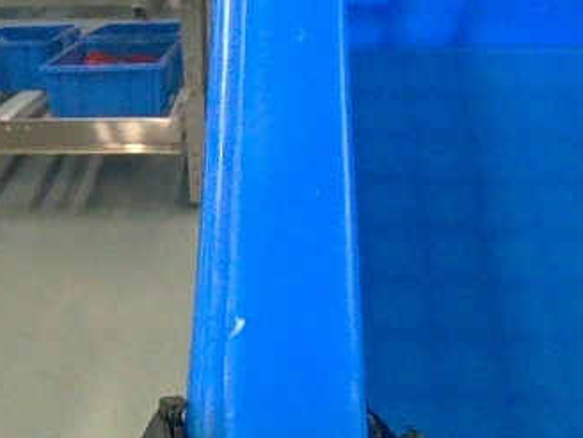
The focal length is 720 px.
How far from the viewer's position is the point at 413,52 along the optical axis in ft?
1.015

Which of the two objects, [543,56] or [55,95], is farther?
[55,95]

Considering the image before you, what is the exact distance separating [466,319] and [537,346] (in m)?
0.025

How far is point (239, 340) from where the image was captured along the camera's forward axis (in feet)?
0.266

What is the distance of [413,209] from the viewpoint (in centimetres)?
27.7

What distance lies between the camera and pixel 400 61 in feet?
1.009

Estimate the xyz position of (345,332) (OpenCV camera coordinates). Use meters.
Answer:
(0.006, 0.013, 0.082)

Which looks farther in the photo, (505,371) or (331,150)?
(505,371)

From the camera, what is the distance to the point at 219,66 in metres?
0.115

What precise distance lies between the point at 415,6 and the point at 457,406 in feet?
0.504

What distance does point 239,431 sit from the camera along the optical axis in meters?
0.076

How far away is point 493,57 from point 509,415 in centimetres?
14.8

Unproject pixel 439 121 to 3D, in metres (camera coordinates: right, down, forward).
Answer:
(0.057, -0.038, 0.295)

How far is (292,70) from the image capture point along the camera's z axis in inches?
4.02

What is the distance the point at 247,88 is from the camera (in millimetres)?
101

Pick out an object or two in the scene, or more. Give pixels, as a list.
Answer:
- steel post (192, 8)

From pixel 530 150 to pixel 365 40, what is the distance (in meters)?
0.079
